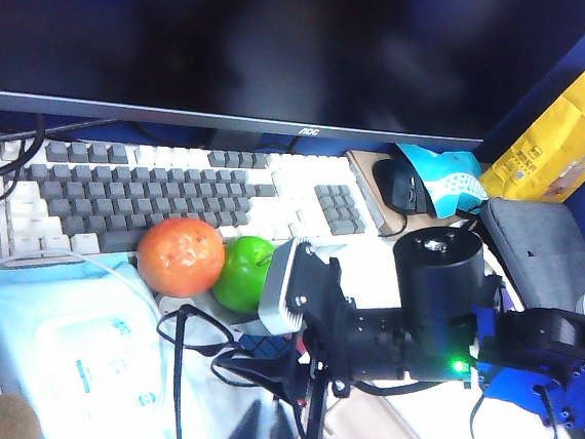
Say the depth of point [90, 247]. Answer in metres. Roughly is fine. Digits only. 0.44
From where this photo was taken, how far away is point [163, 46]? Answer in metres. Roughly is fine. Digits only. 0.33
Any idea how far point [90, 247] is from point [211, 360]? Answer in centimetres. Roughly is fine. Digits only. 16
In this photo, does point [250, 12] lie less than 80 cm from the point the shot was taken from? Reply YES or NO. YES
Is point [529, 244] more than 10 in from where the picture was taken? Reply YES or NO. YES
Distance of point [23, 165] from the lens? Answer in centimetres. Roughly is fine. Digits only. 45
